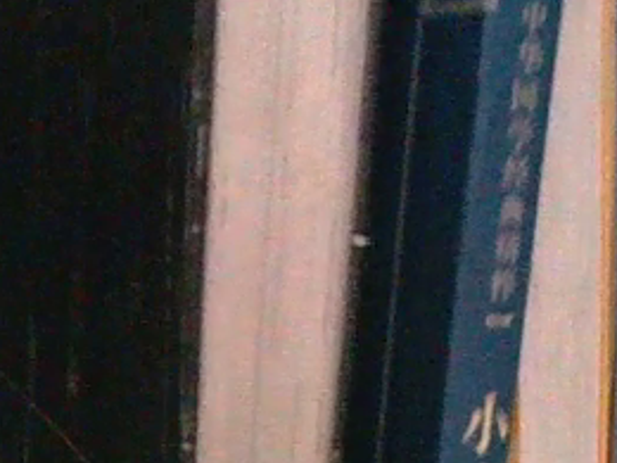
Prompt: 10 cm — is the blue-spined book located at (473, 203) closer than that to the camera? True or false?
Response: True

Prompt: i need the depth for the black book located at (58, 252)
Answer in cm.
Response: Looks like 10 cm.

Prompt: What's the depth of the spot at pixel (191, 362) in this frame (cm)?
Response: I'd say 8 cm.

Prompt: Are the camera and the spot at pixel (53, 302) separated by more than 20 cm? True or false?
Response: False

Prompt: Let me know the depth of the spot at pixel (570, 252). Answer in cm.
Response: I'd say 10 cm.

